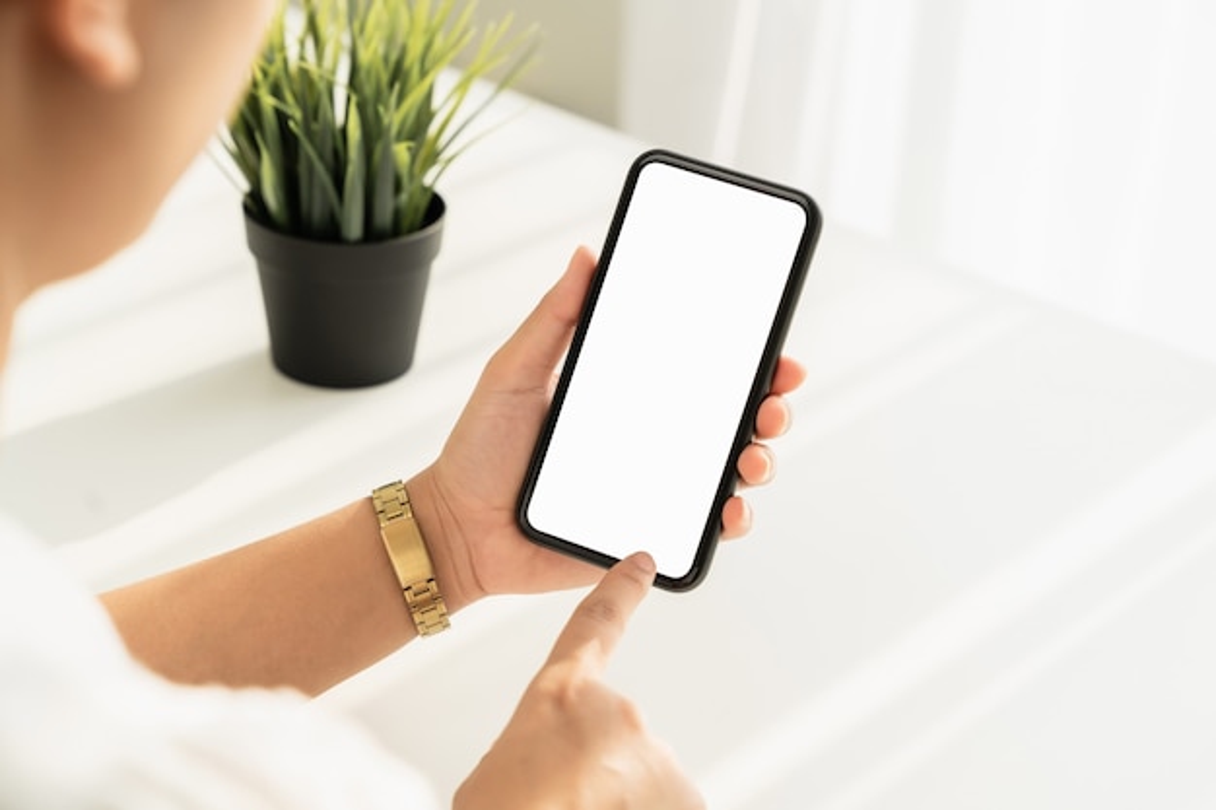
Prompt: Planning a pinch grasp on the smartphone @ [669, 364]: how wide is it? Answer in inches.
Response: about 2.8 inches

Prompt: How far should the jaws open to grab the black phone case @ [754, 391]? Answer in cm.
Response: about 7.2 centimetres

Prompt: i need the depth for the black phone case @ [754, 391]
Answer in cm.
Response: about 85.3 centimetres

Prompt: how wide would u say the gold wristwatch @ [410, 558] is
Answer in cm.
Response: about 1.3 centimetres

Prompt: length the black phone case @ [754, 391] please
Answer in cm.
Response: about 15.0 centimetres

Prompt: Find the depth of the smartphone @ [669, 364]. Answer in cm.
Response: about 86.3 centimetres

